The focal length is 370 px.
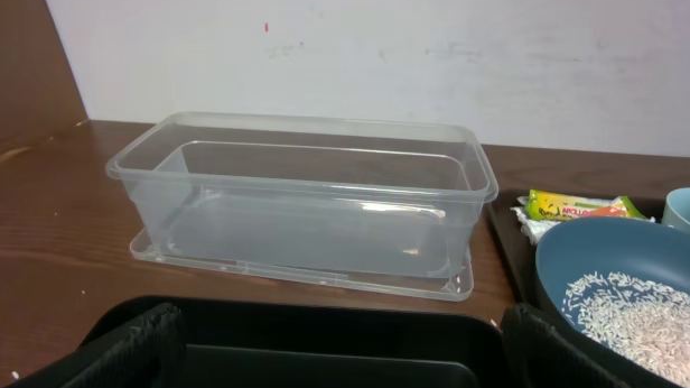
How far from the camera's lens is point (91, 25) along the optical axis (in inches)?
22.61

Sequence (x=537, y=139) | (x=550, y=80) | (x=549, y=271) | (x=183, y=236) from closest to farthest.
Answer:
(x=549, y=271) → (x=183, y=236) → (x=550, y=80) → (x=537, y=139)

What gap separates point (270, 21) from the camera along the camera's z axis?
54.4 centimetres

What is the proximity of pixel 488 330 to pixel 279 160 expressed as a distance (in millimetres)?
273

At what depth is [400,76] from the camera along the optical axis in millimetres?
566

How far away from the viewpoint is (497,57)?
0.54 meters

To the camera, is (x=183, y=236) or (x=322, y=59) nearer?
(x=183, y=236)

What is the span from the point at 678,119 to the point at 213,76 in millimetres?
734

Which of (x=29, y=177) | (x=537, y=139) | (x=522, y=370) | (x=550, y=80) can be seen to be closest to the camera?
(x=522, y=370)

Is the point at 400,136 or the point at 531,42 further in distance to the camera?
the point at 531,42

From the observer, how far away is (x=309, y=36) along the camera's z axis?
0.55 m

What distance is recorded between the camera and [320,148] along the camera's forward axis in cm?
39.4

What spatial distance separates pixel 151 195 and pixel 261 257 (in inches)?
4.33

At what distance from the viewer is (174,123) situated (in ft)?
1.25

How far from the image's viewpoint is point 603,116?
0.56 metres

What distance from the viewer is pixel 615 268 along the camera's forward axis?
33.4 cm

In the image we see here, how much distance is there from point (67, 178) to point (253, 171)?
10.83 inches

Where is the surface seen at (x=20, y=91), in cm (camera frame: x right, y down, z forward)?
(-50.0, -15.8, 55.2)

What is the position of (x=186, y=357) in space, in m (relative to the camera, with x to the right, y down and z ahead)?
(-0.115, 0.118, 0.260)

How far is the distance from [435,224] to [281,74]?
0.40m

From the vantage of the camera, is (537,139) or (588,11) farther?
(537,139)

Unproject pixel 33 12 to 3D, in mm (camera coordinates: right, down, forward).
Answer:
(-485, -281, 558)

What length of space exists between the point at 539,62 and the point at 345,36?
0.29m
